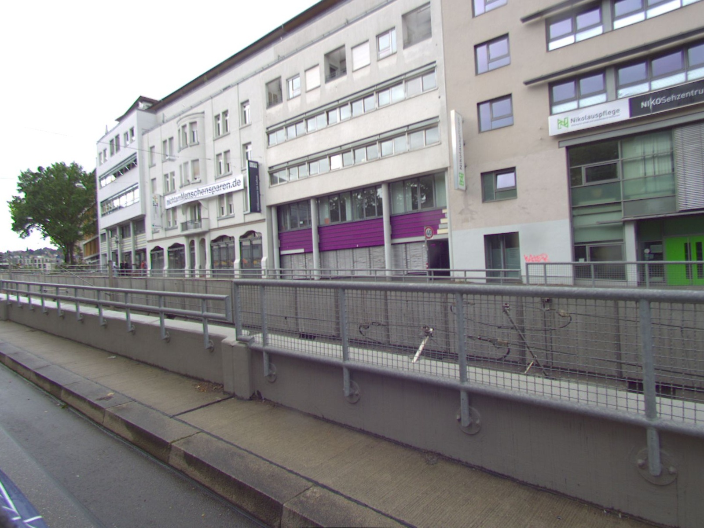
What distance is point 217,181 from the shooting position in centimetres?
3877

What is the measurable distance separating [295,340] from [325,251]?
53.3ft

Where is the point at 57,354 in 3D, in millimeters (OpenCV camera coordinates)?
(-4470, 1340, 6609)

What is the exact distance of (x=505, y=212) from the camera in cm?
2251

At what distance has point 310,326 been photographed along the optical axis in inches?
599

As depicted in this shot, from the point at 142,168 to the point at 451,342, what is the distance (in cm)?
4582

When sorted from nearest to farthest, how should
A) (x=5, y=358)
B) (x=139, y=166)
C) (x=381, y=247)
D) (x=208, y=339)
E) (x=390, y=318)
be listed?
(x=5, y=358) → (x=390, y=318) → (x=208, y=339) → (x=381, y=247) → (x=139, y=166)

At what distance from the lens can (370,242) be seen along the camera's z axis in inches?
1136

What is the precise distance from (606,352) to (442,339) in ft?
12.7

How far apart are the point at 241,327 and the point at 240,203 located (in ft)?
67.8

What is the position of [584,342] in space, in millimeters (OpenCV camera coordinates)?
(5067, 1661, 9644)

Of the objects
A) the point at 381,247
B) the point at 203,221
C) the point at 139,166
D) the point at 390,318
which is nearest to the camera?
the point at 390,318

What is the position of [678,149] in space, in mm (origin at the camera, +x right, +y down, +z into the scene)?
(13545, -4605, 18395)

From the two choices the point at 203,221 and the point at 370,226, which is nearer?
the point at 370,226

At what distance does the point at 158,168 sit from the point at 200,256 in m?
11.8

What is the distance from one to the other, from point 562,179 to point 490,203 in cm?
352

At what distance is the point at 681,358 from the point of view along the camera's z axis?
28.1 ft

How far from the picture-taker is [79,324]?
24.4ft

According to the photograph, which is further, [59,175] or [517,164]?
[59,175]

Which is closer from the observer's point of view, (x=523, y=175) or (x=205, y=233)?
(x=523, y=175)

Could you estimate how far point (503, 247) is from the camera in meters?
23.3

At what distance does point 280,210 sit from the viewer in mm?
35269

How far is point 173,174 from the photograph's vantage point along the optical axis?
4416cm
